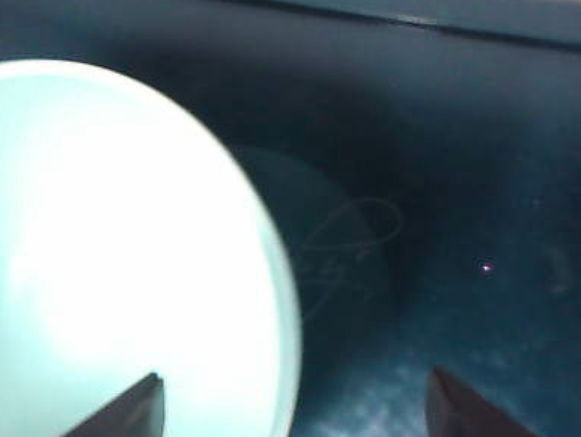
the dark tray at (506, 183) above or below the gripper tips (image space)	Above.
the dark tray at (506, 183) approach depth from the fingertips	2.2 inches.
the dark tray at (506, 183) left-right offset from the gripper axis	Right by 2.1 inches.
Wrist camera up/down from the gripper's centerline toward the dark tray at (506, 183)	Up.
